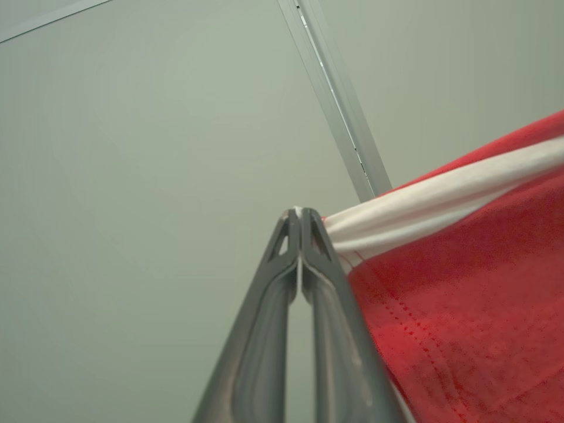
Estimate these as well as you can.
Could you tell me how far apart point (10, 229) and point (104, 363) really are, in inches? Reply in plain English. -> I get 11.5 inches.
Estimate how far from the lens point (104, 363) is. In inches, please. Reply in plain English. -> Looks like 20.3 inches.
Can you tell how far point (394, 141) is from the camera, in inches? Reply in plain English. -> The camera is 22.6 inches from point (394, 141).
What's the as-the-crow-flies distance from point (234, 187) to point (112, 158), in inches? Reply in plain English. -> Estimated: 9.0 inches.
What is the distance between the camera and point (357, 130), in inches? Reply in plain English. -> It's about 22.6 inches away.
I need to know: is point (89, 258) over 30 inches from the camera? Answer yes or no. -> no
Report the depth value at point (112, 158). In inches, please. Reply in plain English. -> About 20.8 inches from the camera.
